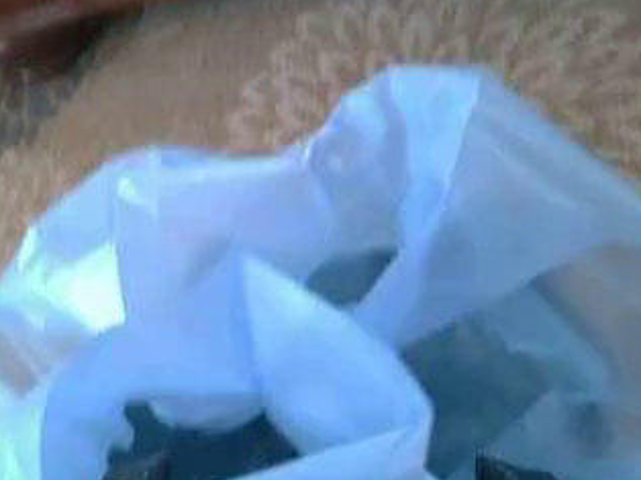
which one is more distant the spot at pixel x=629, y=60 or the spot at pixel x=464, y=13 -> the spot at pixel x=464, y=13
What's the depth of the spot at pixel x=419, y=39 in this frame? -> around 74.9 cm
Say the depth of the spot at pixel x=129, y=90. -> around 87.0 cm
Give me the range from the camera to the spot at pixel x=15, y=199. -> around 83.3 cm
Give the depth of the spot at pixel x=546, y=105 relative to the camera. -> around 65.6 cm
Please tell me the depth of the spot at pixel x=341, y=17 as seen from the camera. -> around 80.5 cm
